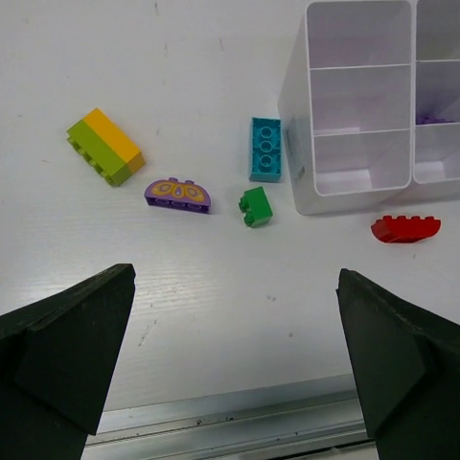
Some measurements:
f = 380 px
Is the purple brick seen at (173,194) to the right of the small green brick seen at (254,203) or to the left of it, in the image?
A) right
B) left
B
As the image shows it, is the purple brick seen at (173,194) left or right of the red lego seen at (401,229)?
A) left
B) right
A
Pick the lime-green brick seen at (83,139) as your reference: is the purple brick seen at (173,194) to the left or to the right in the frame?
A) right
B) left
A
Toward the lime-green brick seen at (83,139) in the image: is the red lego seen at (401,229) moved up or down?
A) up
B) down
A
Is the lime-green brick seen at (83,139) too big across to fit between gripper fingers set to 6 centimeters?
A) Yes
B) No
B
